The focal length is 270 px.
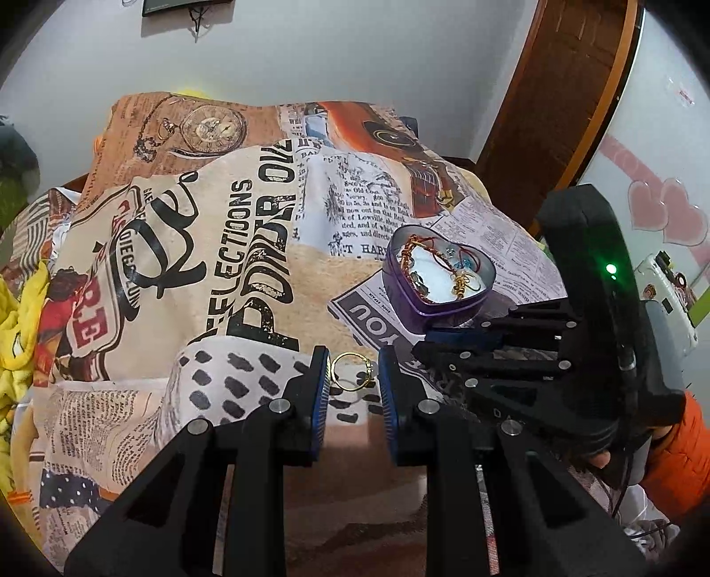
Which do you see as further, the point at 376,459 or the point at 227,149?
the point at 227,149

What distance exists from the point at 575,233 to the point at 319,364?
0.345 ft

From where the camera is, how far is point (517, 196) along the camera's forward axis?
5.573 ft

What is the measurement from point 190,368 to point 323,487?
81mm

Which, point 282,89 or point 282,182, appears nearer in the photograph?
point 282,182

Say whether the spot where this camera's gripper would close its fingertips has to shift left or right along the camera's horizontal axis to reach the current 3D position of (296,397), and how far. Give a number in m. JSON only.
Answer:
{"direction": "left", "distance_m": 0.020}

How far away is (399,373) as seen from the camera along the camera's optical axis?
99 millimetres

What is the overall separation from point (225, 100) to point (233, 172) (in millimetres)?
1104

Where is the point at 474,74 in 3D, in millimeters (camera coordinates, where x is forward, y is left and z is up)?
(1334, -817, 1464)

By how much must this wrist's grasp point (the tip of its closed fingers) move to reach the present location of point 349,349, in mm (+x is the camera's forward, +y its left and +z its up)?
(46, 4, -6)

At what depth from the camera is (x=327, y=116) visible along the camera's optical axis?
599 mm

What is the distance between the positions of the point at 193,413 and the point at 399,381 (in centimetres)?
8.8

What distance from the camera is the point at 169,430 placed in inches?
3.31

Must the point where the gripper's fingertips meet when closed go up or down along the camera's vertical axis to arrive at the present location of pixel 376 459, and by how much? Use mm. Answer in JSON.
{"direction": "down", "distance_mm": 45}

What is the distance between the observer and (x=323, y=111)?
0.608 metres

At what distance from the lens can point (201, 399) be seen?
99mm

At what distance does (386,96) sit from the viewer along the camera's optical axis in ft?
4.238

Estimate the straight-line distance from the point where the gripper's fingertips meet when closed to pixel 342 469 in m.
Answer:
0.055

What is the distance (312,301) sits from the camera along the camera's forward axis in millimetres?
192

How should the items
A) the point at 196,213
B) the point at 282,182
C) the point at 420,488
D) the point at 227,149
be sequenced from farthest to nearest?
1. the point at 227,149
2. the point at 282,182
3. the point at 196,213
4. the point at 420,488

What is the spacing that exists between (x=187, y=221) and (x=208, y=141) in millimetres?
259

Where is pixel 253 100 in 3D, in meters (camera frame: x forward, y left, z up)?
(1.009, 0.486, 0.883)

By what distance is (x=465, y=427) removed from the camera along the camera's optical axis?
0.221 ft

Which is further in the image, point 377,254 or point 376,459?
point 377,254

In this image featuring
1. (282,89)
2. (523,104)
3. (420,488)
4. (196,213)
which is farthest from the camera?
(523,104)

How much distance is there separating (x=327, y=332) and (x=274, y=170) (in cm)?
20.0

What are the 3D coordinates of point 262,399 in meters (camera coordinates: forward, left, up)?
(0.119, 0.046, -0.055)
